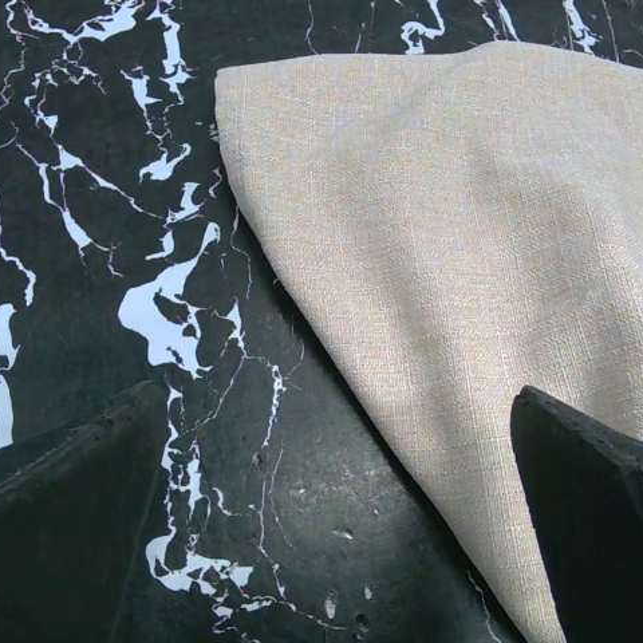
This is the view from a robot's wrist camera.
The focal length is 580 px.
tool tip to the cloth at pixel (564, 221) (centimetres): 10.5
